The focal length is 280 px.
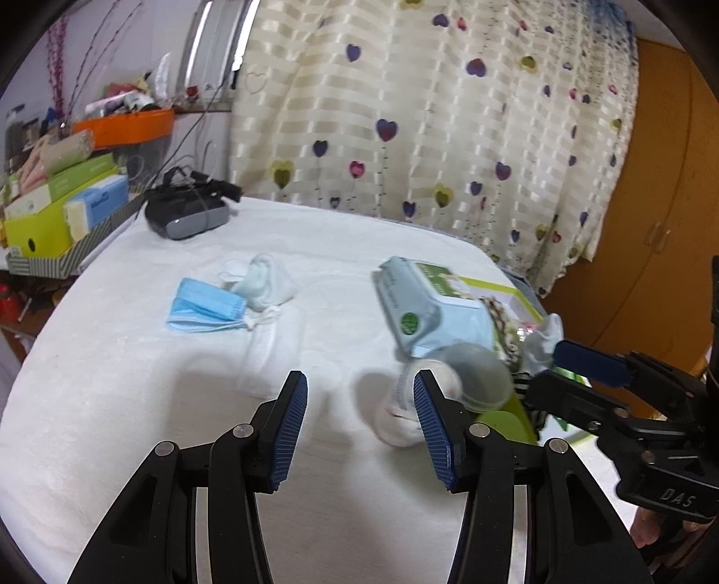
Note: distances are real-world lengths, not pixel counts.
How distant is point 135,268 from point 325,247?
28.6 cm

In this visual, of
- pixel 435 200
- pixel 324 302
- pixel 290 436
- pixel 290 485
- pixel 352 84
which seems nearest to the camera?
pixel 290 436

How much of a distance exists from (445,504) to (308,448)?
0.380 ft

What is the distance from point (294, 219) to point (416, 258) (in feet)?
0.765

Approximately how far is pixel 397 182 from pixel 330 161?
19.2cm

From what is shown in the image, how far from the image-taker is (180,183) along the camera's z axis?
33.7 centimetres

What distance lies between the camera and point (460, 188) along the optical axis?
0.736m

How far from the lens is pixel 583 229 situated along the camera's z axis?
0.765 meters

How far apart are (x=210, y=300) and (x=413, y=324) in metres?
0.199

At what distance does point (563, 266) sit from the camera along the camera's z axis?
872mm

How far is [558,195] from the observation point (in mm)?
775

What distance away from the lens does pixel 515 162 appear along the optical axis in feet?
2.367

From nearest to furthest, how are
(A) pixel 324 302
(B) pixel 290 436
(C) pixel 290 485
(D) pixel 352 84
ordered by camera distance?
1. (B) pixel 290 436
2. (C) pixel 290 485
3. (A) pixel 324 302
4. (D) pixel 352 84

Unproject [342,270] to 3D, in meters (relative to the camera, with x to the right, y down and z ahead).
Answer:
(-0.023, -0.048, 0.387)

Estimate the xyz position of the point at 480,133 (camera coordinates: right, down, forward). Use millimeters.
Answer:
(343, -487, 620)

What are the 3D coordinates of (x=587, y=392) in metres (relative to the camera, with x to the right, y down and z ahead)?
(0.097, 0.037, 0.083)

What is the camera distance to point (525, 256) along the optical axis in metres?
0.945

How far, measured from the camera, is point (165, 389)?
18.2 cm

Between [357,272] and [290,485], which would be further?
[357,272]

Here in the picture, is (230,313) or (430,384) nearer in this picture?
(430,384)

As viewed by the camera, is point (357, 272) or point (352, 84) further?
point (352, 84)

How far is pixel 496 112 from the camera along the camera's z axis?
0.567 m

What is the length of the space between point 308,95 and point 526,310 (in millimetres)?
638
